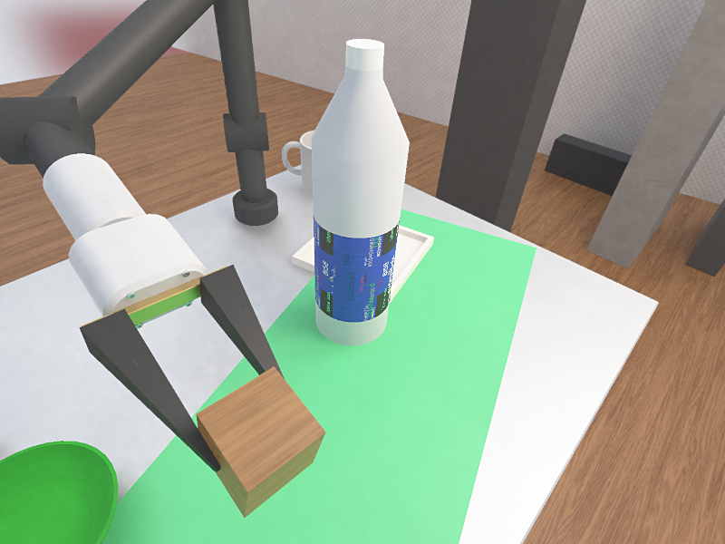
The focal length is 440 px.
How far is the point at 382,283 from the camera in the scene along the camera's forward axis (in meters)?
0.465

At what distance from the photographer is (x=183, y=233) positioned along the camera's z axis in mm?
662

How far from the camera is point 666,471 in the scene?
1.376m

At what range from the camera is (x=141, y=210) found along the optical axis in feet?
1.024

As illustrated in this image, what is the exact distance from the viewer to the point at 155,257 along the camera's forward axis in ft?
0.913

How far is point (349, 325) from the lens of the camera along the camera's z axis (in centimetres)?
48.9

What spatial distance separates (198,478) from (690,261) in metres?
2.541

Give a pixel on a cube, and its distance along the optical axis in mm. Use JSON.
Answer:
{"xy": [260, 439], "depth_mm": 217}

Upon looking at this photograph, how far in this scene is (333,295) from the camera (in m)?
0.465

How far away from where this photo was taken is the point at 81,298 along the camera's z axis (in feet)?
1.796

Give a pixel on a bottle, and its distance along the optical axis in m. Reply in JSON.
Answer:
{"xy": [357, 199], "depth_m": 0.384}

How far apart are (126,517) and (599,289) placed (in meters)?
0.609

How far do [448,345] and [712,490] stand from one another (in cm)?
139.2

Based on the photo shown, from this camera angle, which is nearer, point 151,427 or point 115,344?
point 115,344

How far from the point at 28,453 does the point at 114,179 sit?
24.4 cm

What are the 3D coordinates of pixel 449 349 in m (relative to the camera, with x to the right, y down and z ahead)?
(0.103, 0.091, 0.515)

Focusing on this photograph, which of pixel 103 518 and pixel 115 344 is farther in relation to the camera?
pixel 103 518

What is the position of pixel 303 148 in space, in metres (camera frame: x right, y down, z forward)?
(-0.098, -0.203, 0.720)
